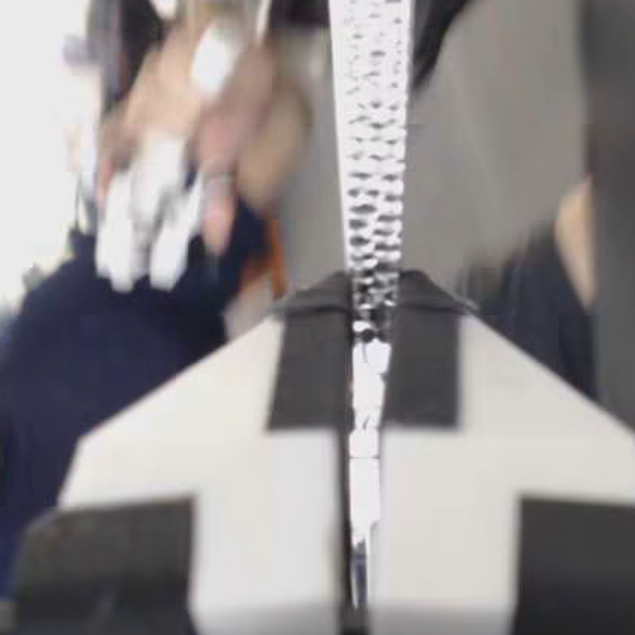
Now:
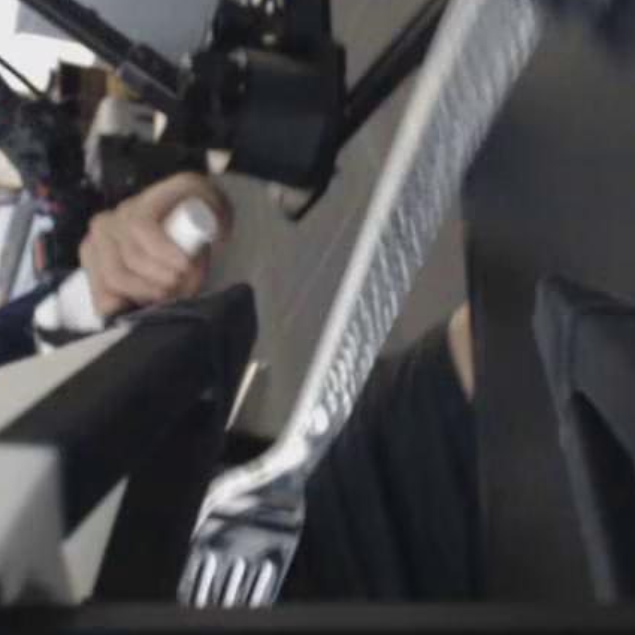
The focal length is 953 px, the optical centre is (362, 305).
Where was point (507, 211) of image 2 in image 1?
[625, 100]
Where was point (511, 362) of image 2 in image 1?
[628, 250]
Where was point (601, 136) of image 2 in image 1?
out of view
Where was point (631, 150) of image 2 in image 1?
out of view
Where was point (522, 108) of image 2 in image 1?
out of view
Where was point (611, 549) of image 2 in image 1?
on the gripper
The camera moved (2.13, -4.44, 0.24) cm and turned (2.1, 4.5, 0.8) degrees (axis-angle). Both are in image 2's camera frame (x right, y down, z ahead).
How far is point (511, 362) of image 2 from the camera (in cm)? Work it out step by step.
In image 1: (628, 250)
Lens distortion: small
With the camera's turn undone = (628, 250) rotated by (-2.1, -4.5, -0.8) degrees = (548, 283)
Parallax in y = 283 - 362 = -79 px
Pixels from centre = 283 - 305 = -22 px
Depth = (focal length × move down - pixels from centre × move ahead) / parallax = (953 × (-4.44) - (-22) × 0.24) / (-79) = (-4231.32 - (-5.28)) / (-79) = -4226.04 / (-79) = 53.5 cm
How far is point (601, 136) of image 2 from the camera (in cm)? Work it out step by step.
In image 1: out of view, so can't triangulate
Estimated depth ≈ 48.0 cm
